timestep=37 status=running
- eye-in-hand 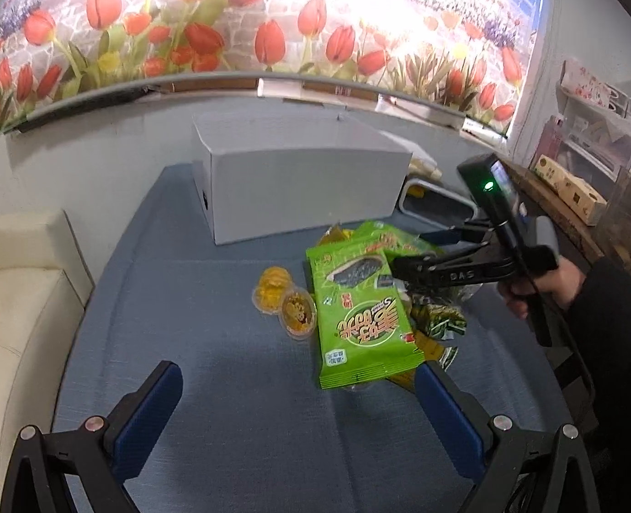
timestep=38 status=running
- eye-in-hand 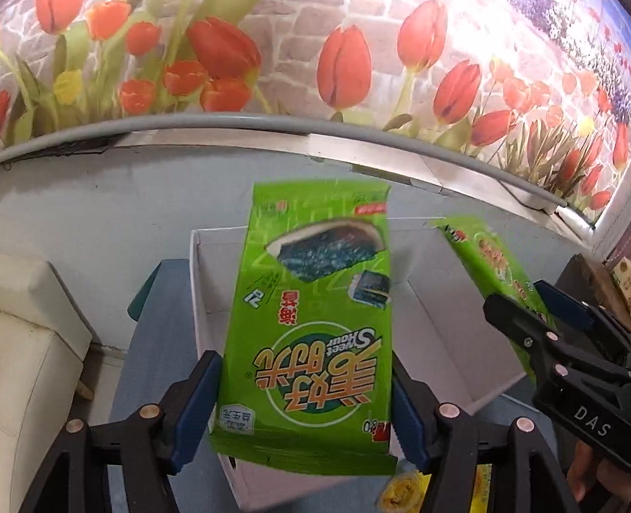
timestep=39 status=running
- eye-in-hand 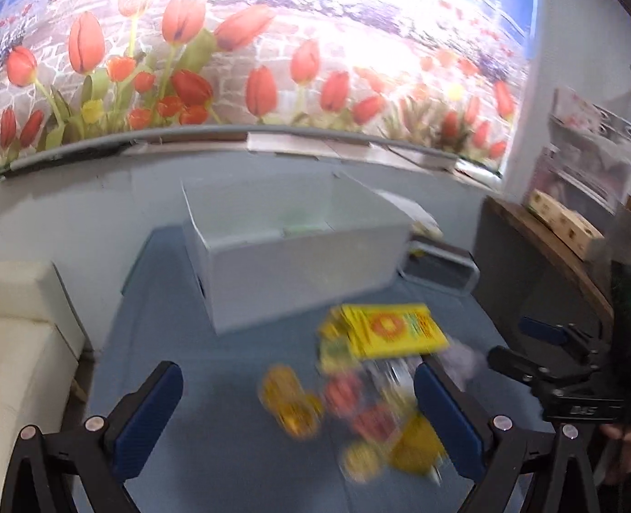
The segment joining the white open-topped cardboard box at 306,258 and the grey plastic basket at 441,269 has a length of 258 millimeters.
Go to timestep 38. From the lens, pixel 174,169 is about 340 millimeters away.
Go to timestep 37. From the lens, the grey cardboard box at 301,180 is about 328 millimeters away.
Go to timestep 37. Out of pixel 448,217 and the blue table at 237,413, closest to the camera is the blue table at 237,413.
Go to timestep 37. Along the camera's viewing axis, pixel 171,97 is 479 millimeters out.
